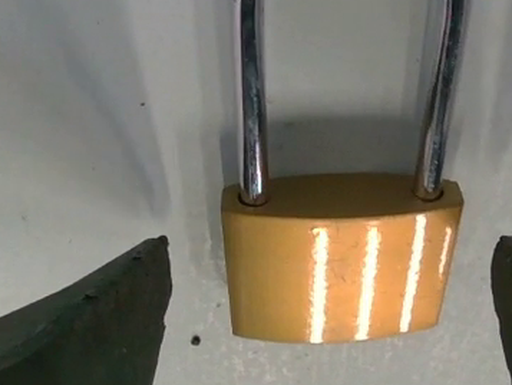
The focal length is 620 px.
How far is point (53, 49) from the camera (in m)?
0.124
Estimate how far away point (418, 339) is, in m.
0.198
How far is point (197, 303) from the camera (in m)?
0.175
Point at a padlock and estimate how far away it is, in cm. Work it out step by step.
Position in the image: (337, 239)
Endpoints: (240, 105), (448, 110)
Apparent span = √((448 − 240)² + (110 − 105)²) = 208 px
Physical span ≈ 4.5 cm
Distance = focal length × physical span / apparent span = 620 × 4.5 / 208 = 13.4 cm
